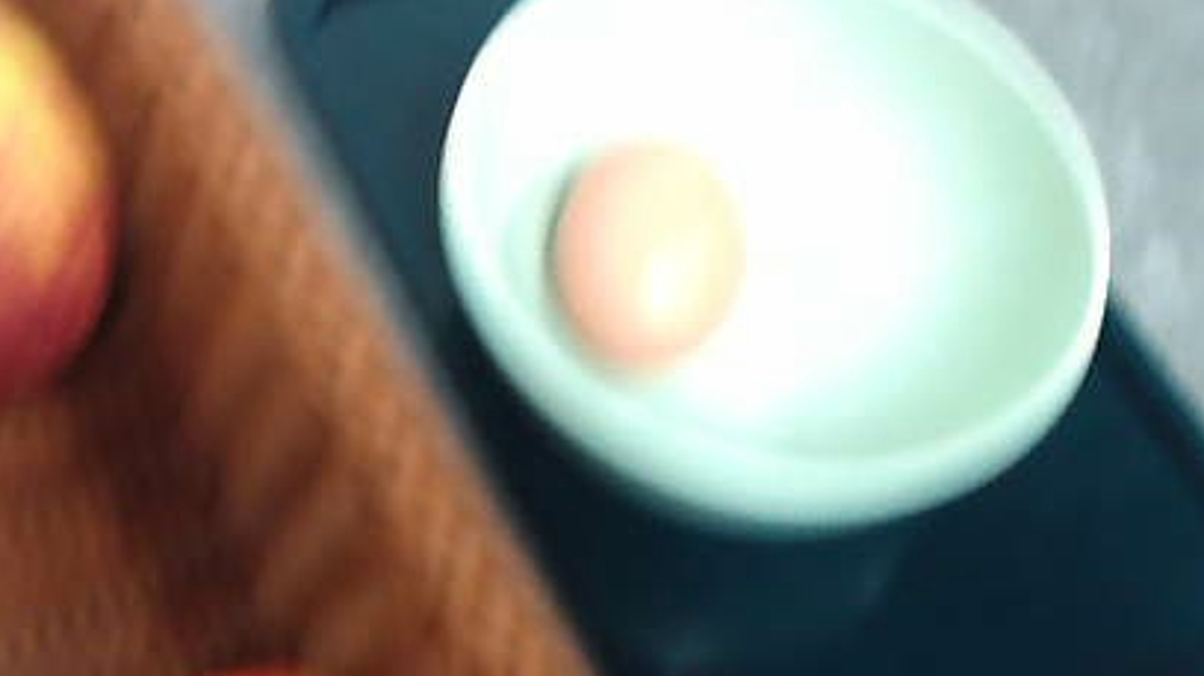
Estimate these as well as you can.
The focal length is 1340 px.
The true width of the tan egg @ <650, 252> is 4.4 cm.
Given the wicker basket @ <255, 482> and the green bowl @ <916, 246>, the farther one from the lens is the green bowl.
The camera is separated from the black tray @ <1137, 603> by 31.6 cm.
